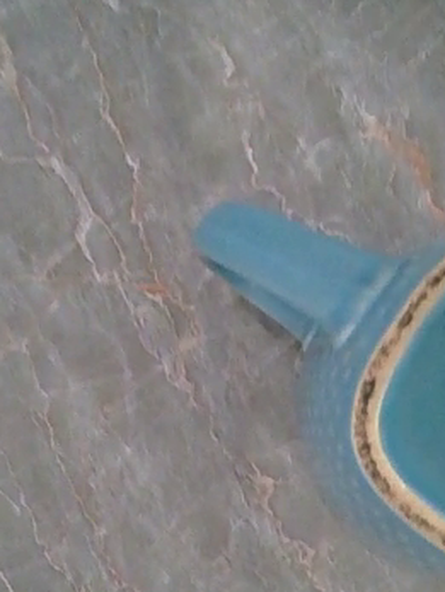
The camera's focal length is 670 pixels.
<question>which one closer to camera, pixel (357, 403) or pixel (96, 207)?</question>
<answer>Pixel (357, 403).</answer>
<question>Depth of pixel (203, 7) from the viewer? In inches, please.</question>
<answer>9.0 inches.</answer>
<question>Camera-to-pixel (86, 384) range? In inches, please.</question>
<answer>8.4 inches.</answer>
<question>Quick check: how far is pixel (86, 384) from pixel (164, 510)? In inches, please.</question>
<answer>1.8 inches.</answer>
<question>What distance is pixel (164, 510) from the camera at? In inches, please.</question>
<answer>7.9 inches.</answer>
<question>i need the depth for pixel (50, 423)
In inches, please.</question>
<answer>8.4 inches.</answer>
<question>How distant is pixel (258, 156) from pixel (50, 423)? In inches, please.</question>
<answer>4.2 inches.</answer>
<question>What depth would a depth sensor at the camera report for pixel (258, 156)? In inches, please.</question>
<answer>8.5 inches.</answer>
